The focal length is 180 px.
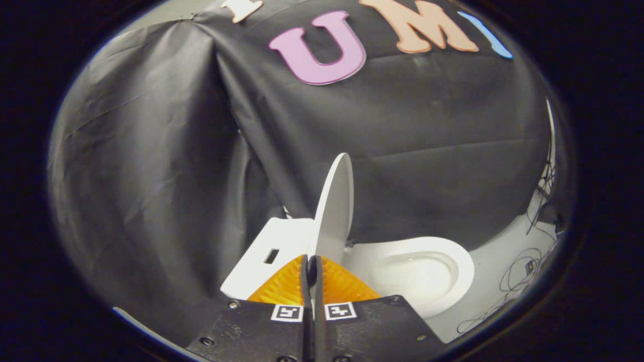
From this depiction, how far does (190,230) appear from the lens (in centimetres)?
41.2

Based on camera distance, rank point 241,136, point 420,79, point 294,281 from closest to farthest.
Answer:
1. point 294,281
2. point 420,79
3. point 241,136

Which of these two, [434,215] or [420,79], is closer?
[420,79]

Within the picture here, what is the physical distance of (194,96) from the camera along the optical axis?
1.322ft

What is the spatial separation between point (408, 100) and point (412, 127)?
0.293 feet

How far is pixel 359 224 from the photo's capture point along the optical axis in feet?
2.216

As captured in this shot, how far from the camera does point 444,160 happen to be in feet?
1.449

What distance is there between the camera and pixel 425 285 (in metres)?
0.329

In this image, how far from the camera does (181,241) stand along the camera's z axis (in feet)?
1.226

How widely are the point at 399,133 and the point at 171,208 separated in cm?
71.7

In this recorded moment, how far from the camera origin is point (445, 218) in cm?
52.8

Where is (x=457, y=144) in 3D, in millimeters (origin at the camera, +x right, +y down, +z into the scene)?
(408, -122, 401)

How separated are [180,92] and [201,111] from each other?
129mm

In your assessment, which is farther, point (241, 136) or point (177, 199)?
point (241, 136)

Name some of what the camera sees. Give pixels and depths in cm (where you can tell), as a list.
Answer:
- white toilet lid [336, 207]
- white tank [273, 251]: 42.4 cm
- pale floor [494, 262]

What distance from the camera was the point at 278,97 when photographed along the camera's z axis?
505 millimetres

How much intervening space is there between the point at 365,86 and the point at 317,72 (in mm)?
152

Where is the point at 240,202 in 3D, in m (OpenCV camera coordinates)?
(-0.267, 0.083, 0.537)
